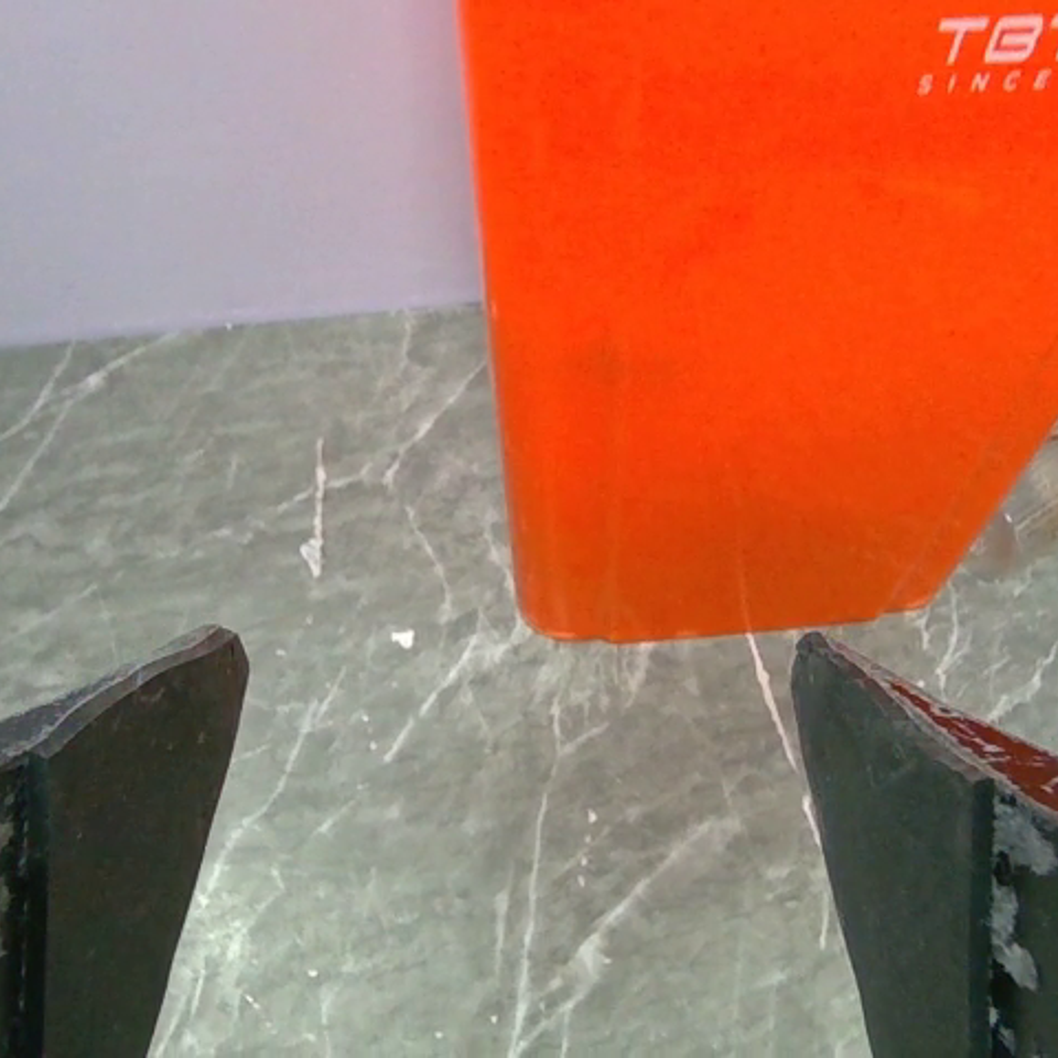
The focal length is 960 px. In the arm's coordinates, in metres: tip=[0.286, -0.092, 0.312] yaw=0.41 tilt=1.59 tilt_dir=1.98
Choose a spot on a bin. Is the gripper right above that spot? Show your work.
Bin: pixel (840, 208)
Spot straight below the gripper: below the image
Error right in the image ≈ 0.093 m
Error up in the image ≈ 0.182 m
Image right, in the arm's axes = (cos(yaw), sin(yaw)) = (cos(0.41), sin(0.41)) = (0.917, 0.399)
Image up, in the arm's axes = (-sin(yaw), cos(yaw)) = (-0.399, 0.917)
Move = error right × image right + error up × image up = 0.093 × (0.917, 0.399) + 0.182 × (-0.399, 0.917) = (0.013, 0.204) m
Target = tip + move = (0.286, -0.092) + (0.013, 0.204) = (0.299, 0.112) m
Length of the move = √(0.013² + 0.204²) = 0.204 m
Lined up (within 0.02 m)? 0.204 ≥ 0.02, so no
